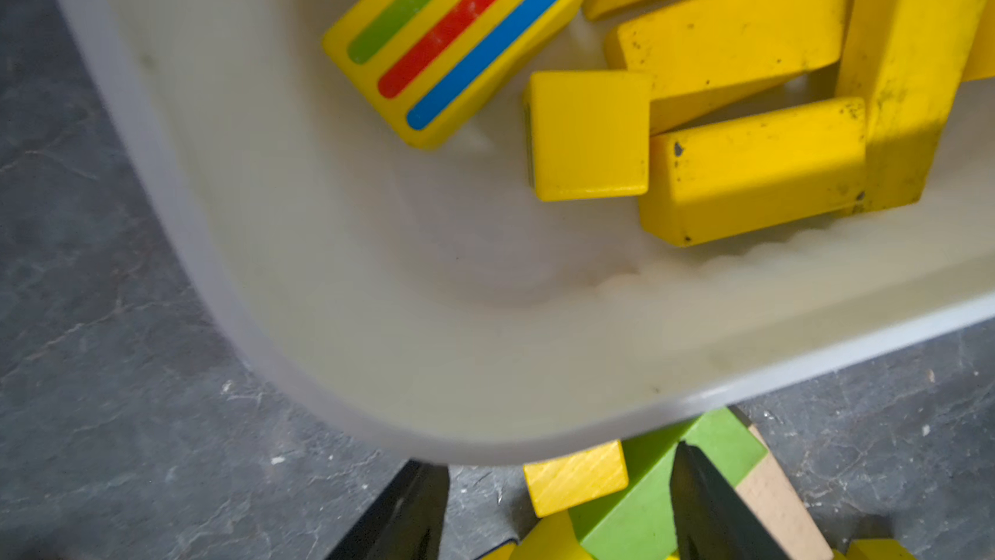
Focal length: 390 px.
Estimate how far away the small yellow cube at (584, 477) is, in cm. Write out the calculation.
Physical size ~ 3.0 cm
Edges: (529, 492), (625, 466)
Apparent size = sqrt((625 - 529)**2 + (492 - 466)**2) = 99 px
Distance = focal length * physical size / apparent size = 390 * 3.0 / 99 = 11.8 cm
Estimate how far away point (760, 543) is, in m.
0.065
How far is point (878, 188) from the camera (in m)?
0.119
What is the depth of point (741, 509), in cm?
7.3
